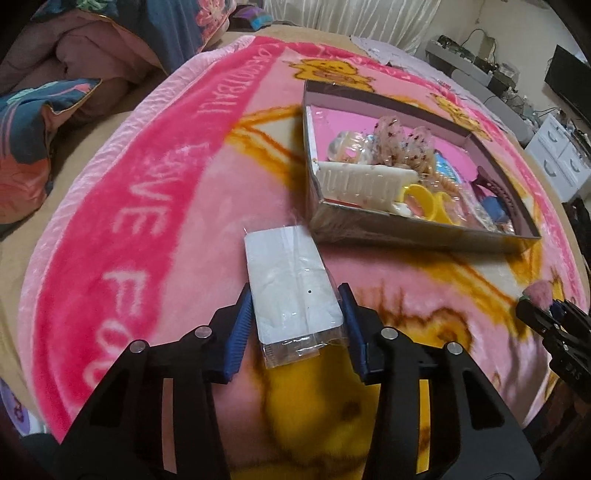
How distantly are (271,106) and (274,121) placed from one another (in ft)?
0.141

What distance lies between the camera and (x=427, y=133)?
0.637 ft

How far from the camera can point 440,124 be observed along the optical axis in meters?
0.282

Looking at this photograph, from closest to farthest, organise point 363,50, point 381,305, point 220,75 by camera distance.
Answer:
point 381,305 < point 220,75 < point 363,50

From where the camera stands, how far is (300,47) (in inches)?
17.70

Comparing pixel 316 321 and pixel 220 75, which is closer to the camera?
pixel 316 321

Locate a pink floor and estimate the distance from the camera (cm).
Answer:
(394, 271), 14.7 cm

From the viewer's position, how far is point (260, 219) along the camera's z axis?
0.159 meters

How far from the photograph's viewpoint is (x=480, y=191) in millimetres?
229

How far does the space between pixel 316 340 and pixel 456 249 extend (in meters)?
0.149

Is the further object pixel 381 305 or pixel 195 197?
pixel 195 197

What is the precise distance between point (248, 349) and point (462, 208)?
20.6 centimetres

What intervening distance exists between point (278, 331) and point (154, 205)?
13.5 cm

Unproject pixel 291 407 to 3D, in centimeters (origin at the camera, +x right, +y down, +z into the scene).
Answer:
(-0.2, 8.8, 9.2)

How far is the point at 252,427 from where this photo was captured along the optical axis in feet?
0.272

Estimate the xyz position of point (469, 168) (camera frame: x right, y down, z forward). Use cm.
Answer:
(26.8, -10.2, 26.3)

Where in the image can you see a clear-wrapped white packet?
(291, 291)

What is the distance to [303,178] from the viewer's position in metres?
0.191

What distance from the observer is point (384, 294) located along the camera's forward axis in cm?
13.7
